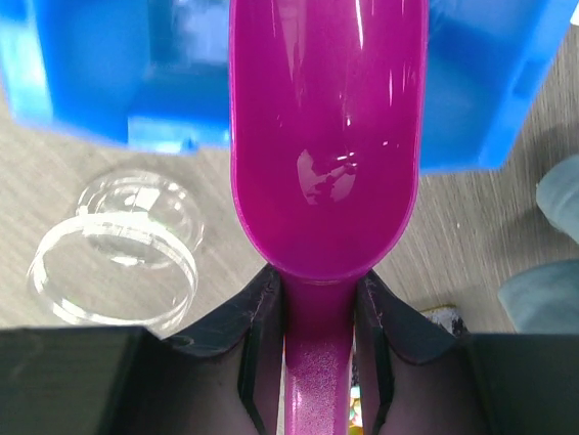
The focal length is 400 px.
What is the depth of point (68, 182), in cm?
23.9
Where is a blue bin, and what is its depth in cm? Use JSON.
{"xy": [89, 63], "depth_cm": 12.5}
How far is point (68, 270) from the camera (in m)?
0.278
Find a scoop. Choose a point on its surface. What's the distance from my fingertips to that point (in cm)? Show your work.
Where the fingertips would meet: pixel (321, 266), depth ≈ 14.9 cm
Scoop: pixel (328, 48), depth ≈ 10.7 cm
Forward = object depth − fingertip depth = 10.7 − 14.9 = -4.2 cm
Right of the fingertips ≈ 0.3 cm
Down from the fingertips ≈ -6.3 cm
Distance = √(forward² + right² + down²) = √((-4.2)² + 0.3² + (-6.3)²) = 7.6 cm
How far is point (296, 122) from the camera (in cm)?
11.5
